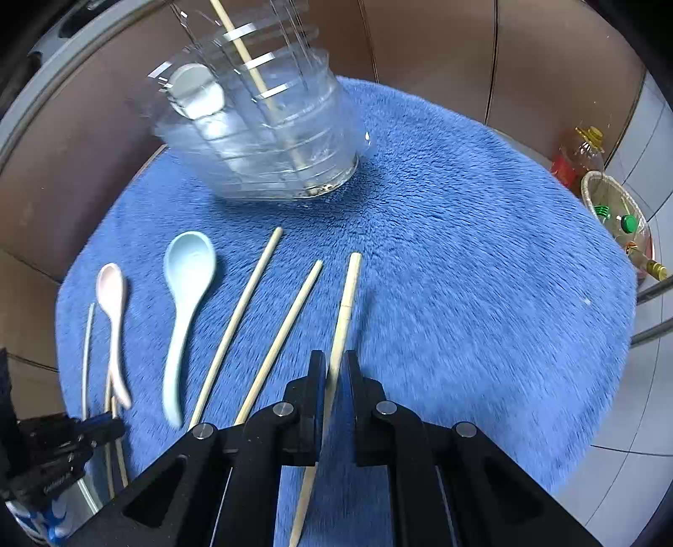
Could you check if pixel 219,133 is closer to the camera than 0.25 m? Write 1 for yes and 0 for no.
1

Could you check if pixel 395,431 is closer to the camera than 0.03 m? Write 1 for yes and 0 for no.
0

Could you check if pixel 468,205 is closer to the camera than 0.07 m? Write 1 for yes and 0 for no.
0

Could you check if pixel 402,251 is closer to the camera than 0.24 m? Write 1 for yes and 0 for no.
1

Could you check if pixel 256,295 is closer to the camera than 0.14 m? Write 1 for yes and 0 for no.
0

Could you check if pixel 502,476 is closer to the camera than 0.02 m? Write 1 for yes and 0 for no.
0

